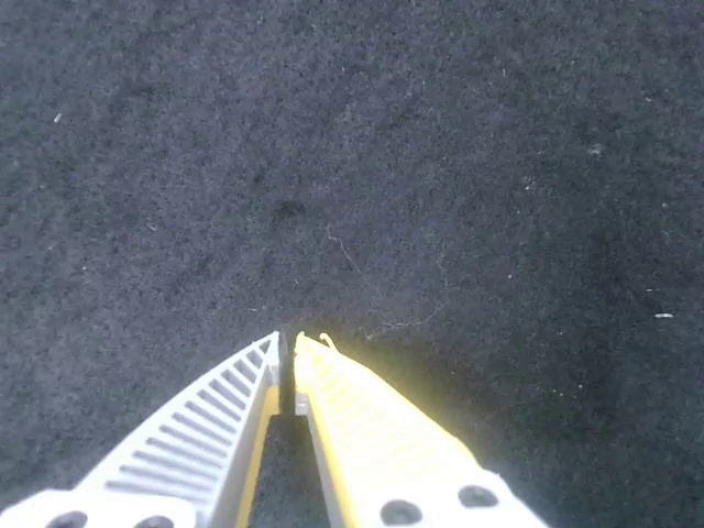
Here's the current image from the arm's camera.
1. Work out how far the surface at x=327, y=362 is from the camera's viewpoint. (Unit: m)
About 0.115 metres.
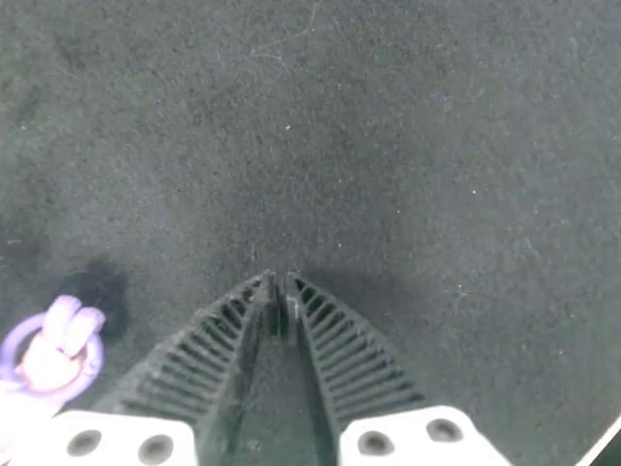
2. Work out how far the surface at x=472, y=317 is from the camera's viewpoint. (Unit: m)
About 0.156 metres.
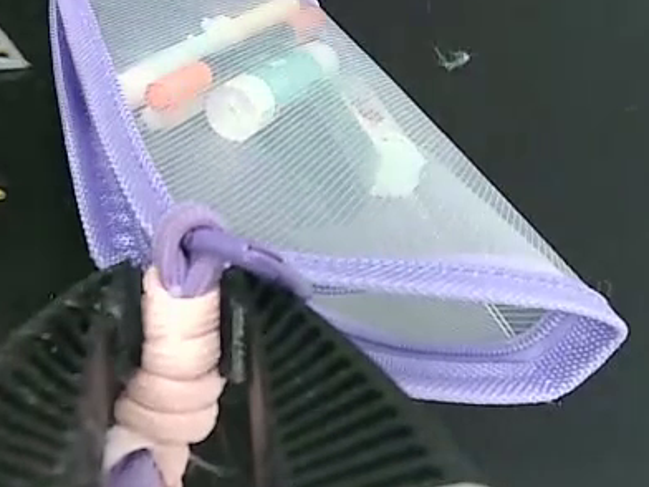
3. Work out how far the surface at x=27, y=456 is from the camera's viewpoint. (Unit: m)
About 0.088 metres.
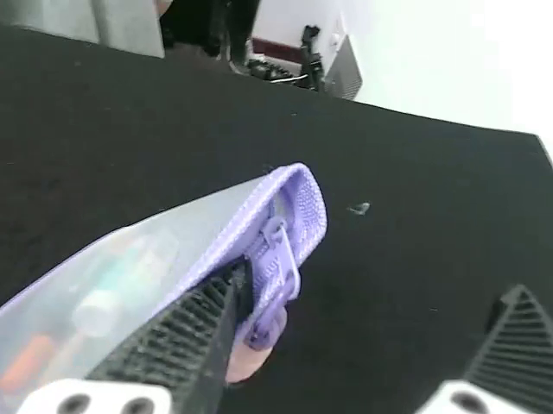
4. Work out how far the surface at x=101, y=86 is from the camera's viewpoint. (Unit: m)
About 0.327 metres.
